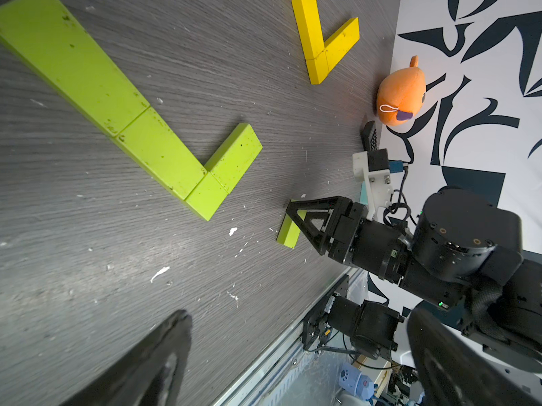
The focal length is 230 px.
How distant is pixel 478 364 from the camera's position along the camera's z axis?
62 millimetres

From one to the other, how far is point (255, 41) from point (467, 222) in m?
0.240

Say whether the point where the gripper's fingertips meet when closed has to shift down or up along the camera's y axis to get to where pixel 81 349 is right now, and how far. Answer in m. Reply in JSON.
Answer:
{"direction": "down", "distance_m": 0.044}

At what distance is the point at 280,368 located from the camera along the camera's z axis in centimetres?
38.9

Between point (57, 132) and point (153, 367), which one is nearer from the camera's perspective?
point (153, 367)

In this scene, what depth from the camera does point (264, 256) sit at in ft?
0.993

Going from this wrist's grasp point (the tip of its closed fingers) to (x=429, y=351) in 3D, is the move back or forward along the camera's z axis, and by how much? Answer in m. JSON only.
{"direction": "back", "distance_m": 0.022}

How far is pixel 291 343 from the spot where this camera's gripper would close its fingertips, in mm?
364

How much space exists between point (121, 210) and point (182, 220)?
46mm

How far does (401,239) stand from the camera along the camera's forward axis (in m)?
0.232

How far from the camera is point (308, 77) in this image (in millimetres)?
299

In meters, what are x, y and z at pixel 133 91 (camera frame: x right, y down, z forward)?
(-0.082, -0.063, 0.146)

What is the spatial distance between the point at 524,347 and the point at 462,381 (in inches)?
7.46

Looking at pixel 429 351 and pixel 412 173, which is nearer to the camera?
pixel 429 351

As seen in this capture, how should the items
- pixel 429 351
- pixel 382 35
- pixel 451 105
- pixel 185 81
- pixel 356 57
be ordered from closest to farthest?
pixel 429 351, pixel 185 81, pixel 356 57, pixel 382 35, pixel 451 105

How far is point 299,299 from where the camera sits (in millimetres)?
404

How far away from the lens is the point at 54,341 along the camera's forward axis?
6.21 inches

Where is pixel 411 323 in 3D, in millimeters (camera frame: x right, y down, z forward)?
(57, 46, 88)

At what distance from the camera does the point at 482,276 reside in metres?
0.176

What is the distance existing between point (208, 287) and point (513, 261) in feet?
0.849

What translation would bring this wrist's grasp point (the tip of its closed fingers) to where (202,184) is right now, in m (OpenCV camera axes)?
(-0.066, -0.062, 0.097)

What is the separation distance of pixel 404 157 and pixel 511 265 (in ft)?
1.736

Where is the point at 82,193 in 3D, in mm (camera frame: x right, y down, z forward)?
(-113, -6, 151)

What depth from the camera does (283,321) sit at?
0.374 m

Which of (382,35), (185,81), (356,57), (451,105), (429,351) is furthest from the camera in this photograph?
(451,105)

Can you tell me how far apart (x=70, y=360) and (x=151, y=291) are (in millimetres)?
54

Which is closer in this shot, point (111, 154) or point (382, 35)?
point (111, 154)
